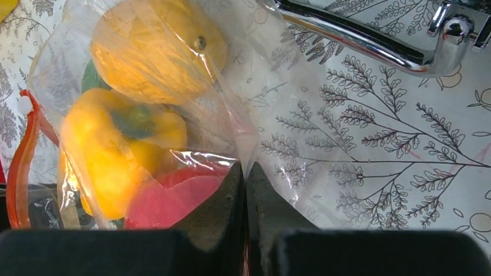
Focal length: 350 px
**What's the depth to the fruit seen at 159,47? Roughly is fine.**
176 mm.

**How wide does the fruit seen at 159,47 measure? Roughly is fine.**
65 mm.

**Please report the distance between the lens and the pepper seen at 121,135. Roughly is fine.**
190 mm.

